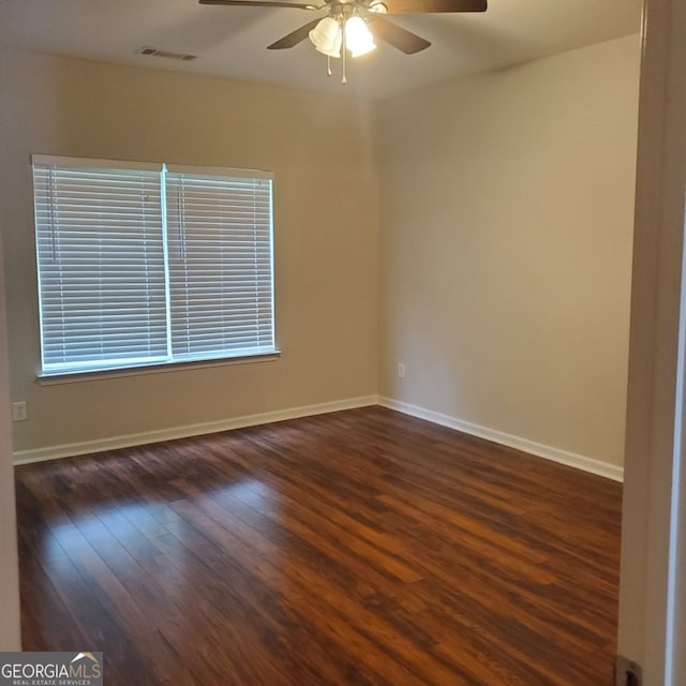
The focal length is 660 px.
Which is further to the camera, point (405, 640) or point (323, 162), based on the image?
point (323, 162)

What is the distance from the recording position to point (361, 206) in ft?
17.9

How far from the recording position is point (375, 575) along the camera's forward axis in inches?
107

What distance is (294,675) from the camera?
6.84 ft

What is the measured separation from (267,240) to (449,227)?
54.1 inches

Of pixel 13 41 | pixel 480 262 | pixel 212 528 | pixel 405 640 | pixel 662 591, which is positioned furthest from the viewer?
pixel 480 262

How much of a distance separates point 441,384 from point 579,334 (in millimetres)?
1298

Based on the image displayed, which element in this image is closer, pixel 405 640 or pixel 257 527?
pixel 405 640

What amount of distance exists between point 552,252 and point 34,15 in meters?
3.17

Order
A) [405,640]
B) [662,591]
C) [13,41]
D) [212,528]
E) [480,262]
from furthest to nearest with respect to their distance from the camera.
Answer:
[480,262], [13,41], [212,528], [405,640], [662,591]

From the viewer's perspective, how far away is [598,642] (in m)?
2.25

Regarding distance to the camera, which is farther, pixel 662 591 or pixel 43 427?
pixel 43 427

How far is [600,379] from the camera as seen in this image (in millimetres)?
3885

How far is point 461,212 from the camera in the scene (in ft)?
15.4

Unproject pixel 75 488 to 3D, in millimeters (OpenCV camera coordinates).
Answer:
(-1533, 833, 3762)

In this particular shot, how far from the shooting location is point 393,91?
16.5ft

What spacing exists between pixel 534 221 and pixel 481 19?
1.30m

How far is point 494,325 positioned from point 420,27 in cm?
199

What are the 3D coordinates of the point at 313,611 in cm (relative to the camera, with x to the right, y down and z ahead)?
(-11, 100, 245)

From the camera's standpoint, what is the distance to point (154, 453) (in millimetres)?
4383

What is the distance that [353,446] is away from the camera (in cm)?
452

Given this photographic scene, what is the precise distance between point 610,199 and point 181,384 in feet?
10.1

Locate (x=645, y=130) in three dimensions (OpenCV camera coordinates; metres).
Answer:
(0.29, -0.20, 0.63)
